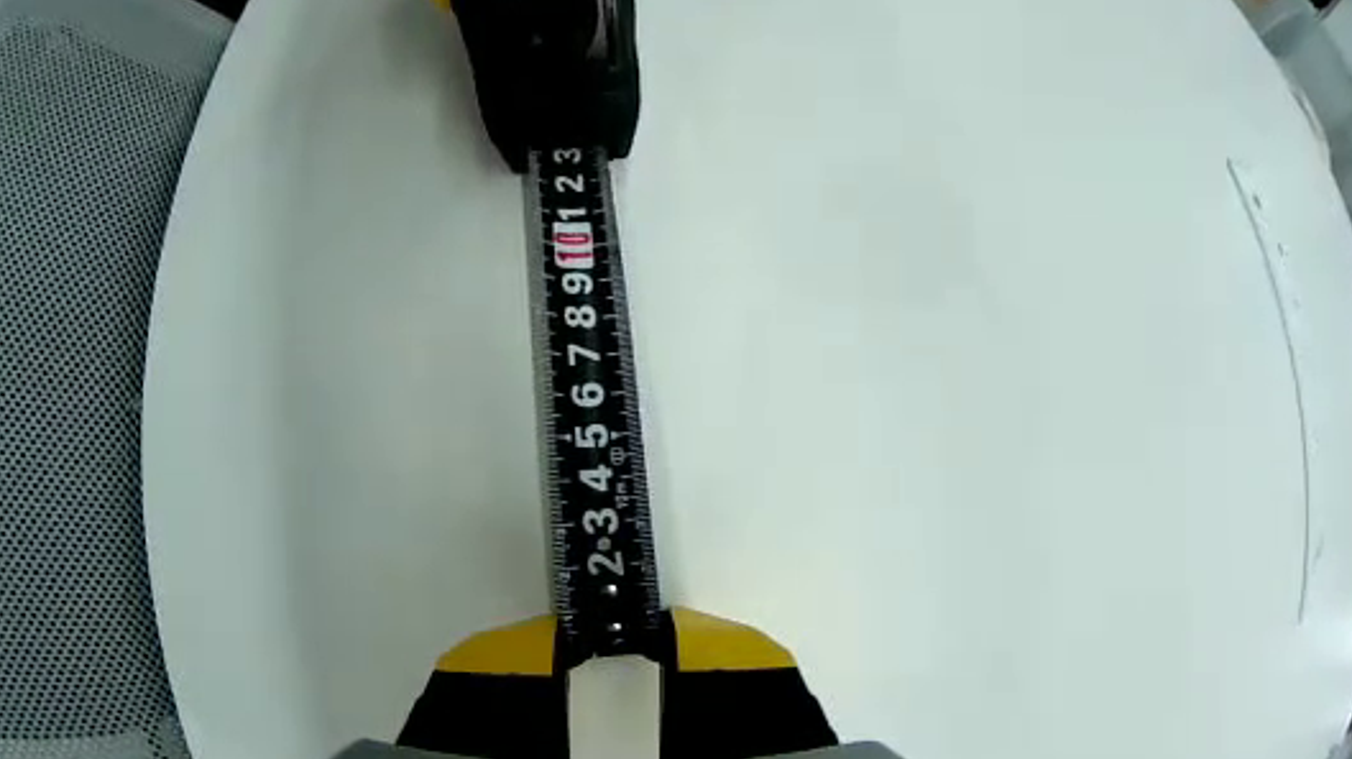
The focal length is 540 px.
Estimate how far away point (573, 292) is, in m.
0.132
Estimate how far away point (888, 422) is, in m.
0.133
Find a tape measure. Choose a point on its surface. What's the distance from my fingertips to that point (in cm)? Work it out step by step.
Where the fingertips would meet: pixel (637, 612), depth ≈ 12.5 cm
Tape measure: pixel (599, 522), depth ≈ 11.9 cm
Forward = object depth - fingertip depth = 11.9 - 12.5 = -0.6 cm
Right of the fingertips ≈ -0.9 cm
Down from the fingertips ≈ -2.6 cm
Distance = sqrt(forward^2 + right^2 + down^2) = sqrt((-0.6)^2 + (-0.9)^2 + (-2.6)^2) = 2.8 cm
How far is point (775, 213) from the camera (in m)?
0.148
